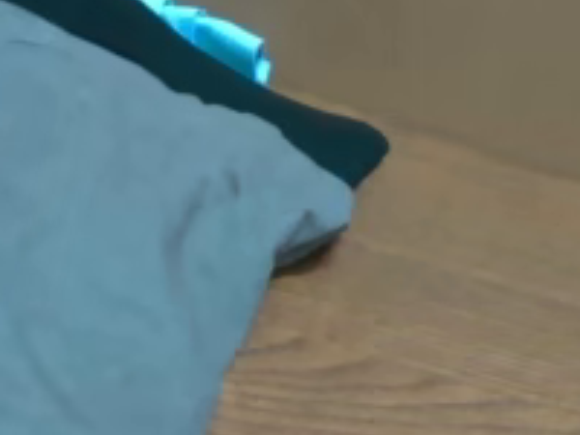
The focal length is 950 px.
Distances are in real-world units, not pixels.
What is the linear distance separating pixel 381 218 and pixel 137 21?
0.573 feet

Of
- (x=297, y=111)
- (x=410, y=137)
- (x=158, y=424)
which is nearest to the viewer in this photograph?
(x=158, y=424)

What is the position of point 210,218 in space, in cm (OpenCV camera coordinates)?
(-3.1, 0.1, 40.0)

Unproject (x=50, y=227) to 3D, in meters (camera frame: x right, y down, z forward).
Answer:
(-0.082, 0.004, 0.354)

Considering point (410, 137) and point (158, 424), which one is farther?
point (410, 137)

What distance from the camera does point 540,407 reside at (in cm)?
39.0

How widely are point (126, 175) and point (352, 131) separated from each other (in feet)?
0.602

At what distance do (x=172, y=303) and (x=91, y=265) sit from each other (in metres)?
0.030

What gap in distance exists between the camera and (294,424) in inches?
13.92

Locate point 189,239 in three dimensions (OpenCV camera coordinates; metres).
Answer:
(-0.037, 0.009, 0.385)

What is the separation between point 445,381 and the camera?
392 mm

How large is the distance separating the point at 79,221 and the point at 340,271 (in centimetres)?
13.5

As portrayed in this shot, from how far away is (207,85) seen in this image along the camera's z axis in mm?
536

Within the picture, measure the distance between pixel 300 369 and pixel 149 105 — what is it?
0.156m

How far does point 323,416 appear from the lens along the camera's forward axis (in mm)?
361

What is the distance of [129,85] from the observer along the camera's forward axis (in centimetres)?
47.8

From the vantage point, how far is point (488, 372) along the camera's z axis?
40.4 cm

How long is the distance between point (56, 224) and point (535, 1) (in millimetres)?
325

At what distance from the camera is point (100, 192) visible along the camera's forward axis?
15.04 inches

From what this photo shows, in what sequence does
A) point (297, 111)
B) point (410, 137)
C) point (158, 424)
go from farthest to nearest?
point (410, 137) → point (297, 111) → point (158, 424)

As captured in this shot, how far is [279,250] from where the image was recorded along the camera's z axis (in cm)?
41.4
